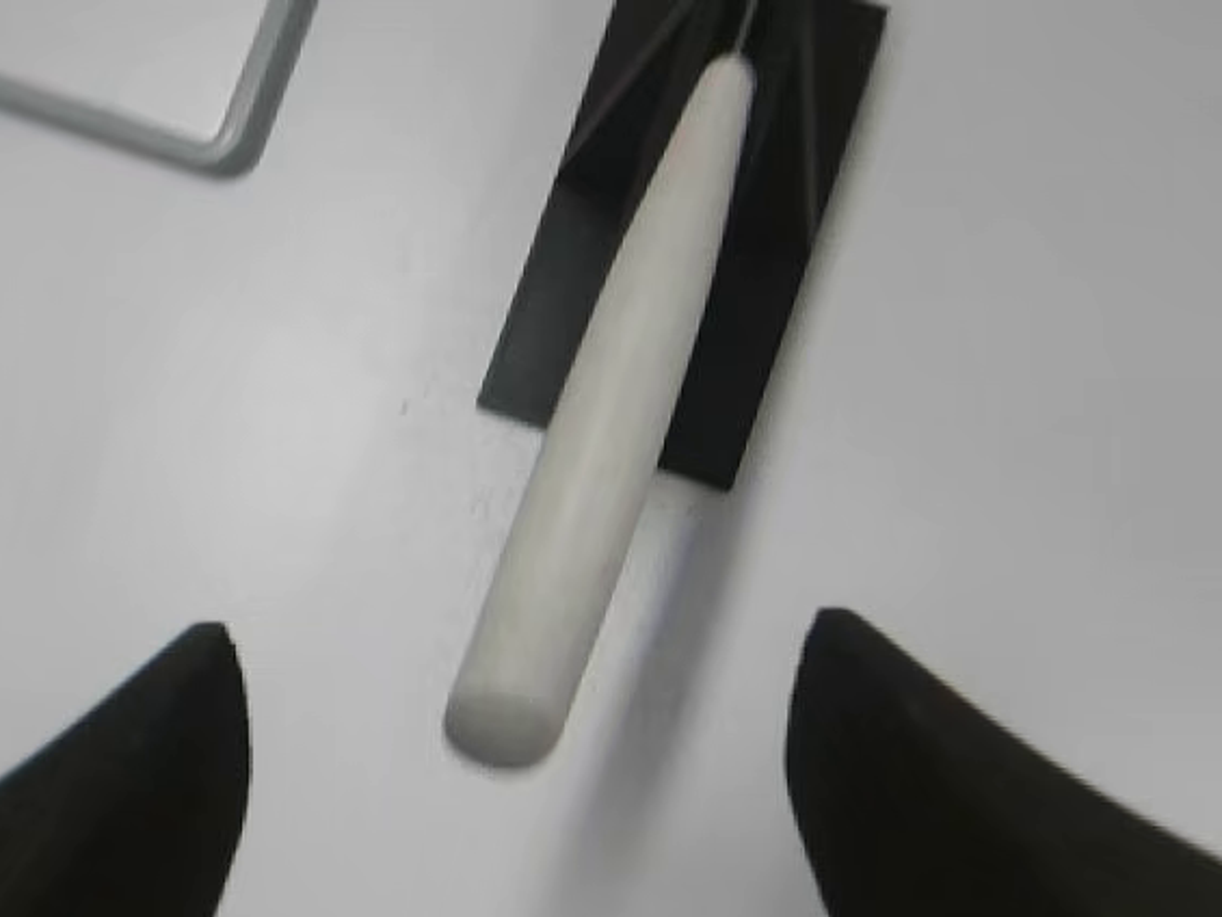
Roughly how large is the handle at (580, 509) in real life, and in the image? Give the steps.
Physical size ≈ 12.4 cm
Opposite edges: (488, 764), (743, 61)
Apparent size = √((743 - 488)² + (764 - 61)²) = 748 px
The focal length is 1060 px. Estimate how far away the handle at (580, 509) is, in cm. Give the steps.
Depth = focal length · physical size / apparent size = 1060 · 12.4 / 748 = 17.6 cm
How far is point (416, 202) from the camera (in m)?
0.32
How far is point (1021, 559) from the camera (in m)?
0.30
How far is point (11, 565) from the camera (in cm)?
31.1
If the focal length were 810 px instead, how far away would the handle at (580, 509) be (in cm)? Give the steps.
Depth = focal length · physical size / apparent size = 810 · 12.4 / 748 = 13.4 cm
